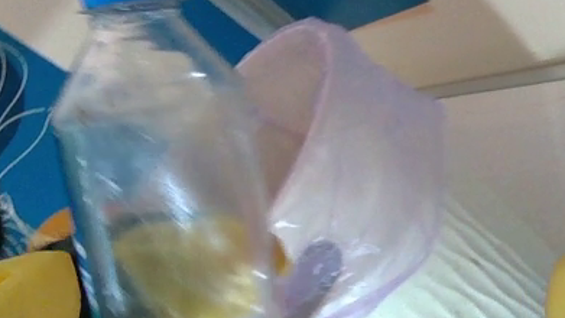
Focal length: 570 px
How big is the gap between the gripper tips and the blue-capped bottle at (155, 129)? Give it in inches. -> 2.9 in
